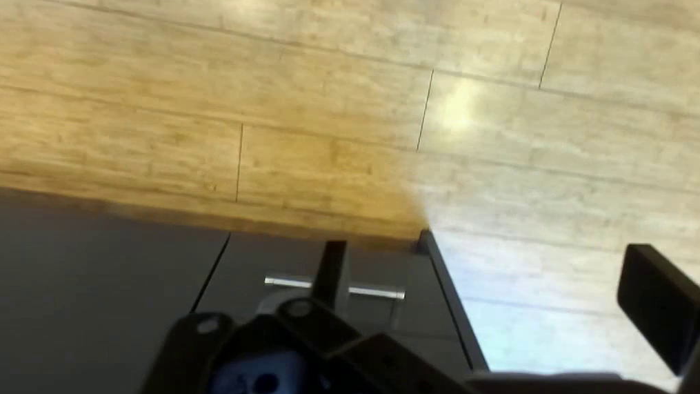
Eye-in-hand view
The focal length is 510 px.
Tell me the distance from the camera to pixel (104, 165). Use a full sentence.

From the look of it, pixel (104, 165) is 86 cm from the camera.

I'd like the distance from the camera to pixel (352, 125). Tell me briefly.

Pixel (352, 125) sits 84 cm from the camera.

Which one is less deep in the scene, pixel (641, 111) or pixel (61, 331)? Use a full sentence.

When pixel (641, 111) and pixel (61, 331) are compared by distance to the camera, the closer is pixel (61, 331).

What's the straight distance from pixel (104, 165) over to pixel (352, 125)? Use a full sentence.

Taking depth into account, pixel (104, 165) and pixel (352, 125) are 41 cm apart.

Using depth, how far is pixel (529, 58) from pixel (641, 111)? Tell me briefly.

Between pixel (529, 58) and pixel (641, 111), the distance is 22 cm.

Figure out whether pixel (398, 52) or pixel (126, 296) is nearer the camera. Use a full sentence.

Of pixel (126, 296) and pixel (398, 52), the lower depth value goes to pixel (126, 296).

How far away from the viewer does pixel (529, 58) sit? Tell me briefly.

The camera sees pixel (529, 58) at a depth of 80 cm.

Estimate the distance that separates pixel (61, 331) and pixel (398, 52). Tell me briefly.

The distance of pixel (61, 331) from pixel (398, 52) is about 58 cm.

